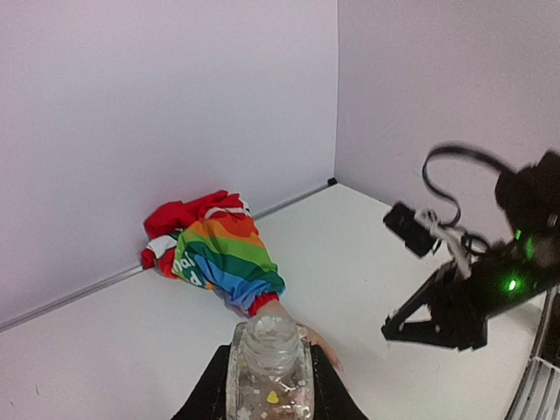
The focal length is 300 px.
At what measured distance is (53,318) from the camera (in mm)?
473

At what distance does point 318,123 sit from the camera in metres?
0.873

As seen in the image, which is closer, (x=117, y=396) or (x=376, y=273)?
(x=117, y=396)

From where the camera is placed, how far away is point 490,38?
0.461m

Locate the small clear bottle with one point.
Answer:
[269, 372]

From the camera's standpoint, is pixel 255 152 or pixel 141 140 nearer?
pixel 141 140

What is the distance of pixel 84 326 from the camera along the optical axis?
467 millimetres

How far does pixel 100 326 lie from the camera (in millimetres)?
471

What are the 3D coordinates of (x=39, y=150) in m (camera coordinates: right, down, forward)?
(-0.430, -0.101, 0.429)

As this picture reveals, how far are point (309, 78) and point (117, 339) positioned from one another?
30.77 inches

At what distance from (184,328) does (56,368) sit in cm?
26.1

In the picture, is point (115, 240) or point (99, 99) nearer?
point (99, 99)

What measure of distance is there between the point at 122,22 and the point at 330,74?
0.601m

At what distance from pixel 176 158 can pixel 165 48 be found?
23.9cm

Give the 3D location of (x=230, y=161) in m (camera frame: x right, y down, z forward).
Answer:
(-0.103, -0.106, 0.724)

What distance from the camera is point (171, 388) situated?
377 mm

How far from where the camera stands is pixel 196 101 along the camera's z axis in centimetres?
60.6

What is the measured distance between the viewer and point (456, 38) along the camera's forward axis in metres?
0.525
